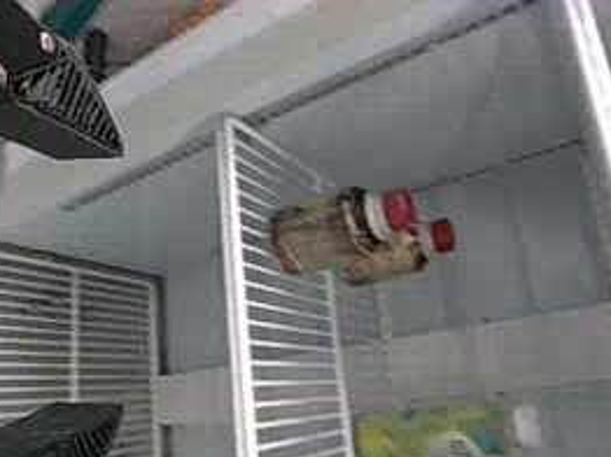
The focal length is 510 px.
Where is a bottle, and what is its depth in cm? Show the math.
Location: (325, 231)
Endpoints: (274, 249), (413, 208)
Size in pixels = √((413 - 274)² + (249 - 208)²) = 145 px
Real size ≈ 12.8 cm
Distance = focal length · real size / size in pixels = 510 · 12.8 / 145 = 45.0 cm
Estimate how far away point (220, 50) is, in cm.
39.5
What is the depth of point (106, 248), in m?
0.781
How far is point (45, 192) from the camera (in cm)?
57.9
